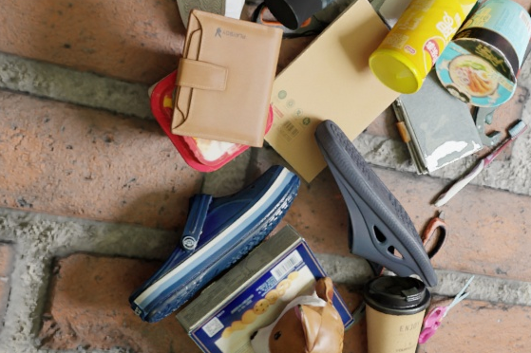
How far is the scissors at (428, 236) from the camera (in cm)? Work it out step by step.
Opposite edges: (428, 218), (428, 337)
Physical size parallel to the image plane ≈ 16.9 cm
Apparent size = 337 - 218 = 119 px
Focal length ≈ 870 px
Distance = focal length · physical size / apparent size = 870 · 16.9 / 119 = 123.6 cm
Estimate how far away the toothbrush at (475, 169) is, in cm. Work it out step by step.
Opposite edges: (436, 207), (524, 121)
Physical size parallel to the image plane ≈ 17.7 cm
Apparent size = √((524 - 436)² + (207 - 121)²) = 123 px
Distance = focal length · physical size / apparent size = 870 · 17.7 / 123 = 125.2 cm
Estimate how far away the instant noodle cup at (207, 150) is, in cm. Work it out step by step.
Opposite edges: (151, 87), (226, 164)
Physical size parallel to the image plane ≈ 12.3 cm
Apparent size = √((226 - 151)² + (164 - 87)²) = 107 px
Distance = focal length · physical size / apparent size = 870 · 12.3 / 107 = 100.0 cm
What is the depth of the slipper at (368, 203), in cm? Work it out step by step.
Opposite edges: (318, 123), (428, 287)
Physical size parallel to the image plane ≈ 25.6 cm
Apparent size = √((428 - 318)² + (287 - 123)²) = 197 px
Distance = focal length · physical size / apparent size = 870 · 25.6 / 197 = 113.1 cm
